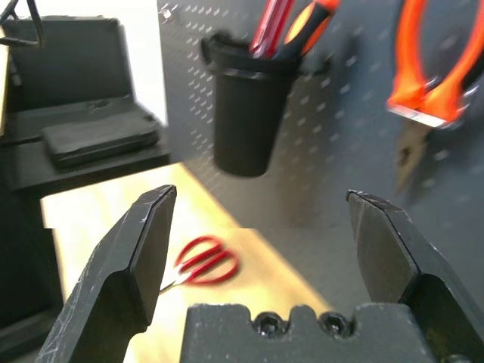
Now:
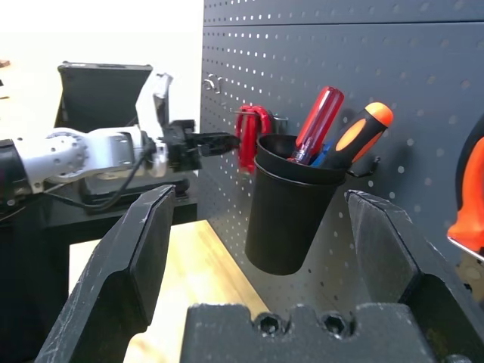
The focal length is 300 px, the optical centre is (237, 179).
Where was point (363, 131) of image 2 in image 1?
[312, 15]
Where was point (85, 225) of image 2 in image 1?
[56, 184]
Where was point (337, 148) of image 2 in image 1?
[287, 40]
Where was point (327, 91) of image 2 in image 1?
out of view
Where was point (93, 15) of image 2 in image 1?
out of view
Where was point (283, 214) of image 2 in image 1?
[242, 113]
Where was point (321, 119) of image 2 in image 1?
[274, 20]
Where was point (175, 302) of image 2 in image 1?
hidden
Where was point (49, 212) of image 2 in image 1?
[16, 175]
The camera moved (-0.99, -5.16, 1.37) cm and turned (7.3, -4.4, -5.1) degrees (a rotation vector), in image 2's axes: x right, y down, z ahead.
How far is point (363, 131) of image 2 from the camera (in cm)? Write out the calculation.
In image 1: (312, 15)
Lens distortion: small
Without the rotation = (312, 15) rotated by (-7.3, 4.4, 5.1) degrees = (344, 66)
Disparity in y = 66 - 131 = -65 px
Pixels from centre = 66 - 179 = -113 px
Depth = (focal length · move down - pixels from centre · move ahead) / disparity = (300 · (-5.16) - (-113) · 1.37) / (-65) = (-1548 - (-154.81)) / (-65) = -1393.19 / (-65) = 21.4 cm
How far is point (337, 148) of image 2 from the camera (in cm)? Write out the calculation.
In image 1: (287, 40)
Lens distortion: small
Without the rotation = (287, 40) rotated by (-7.3, 4.4, 5.1) degrees = (318, 88)
Disparity in y = 88 - 148 = -60 px
Pixels from centre = 88 - 179 = -91 px
Depth = (focal length · move down - pixels from centre · move ahead) / disparity = (300 · (-5.16) - (-91) · 1.37) / (-60) = (-1548 - (-124.67)) / (-60) = -1423.33 / (-60) = 23.7 cm
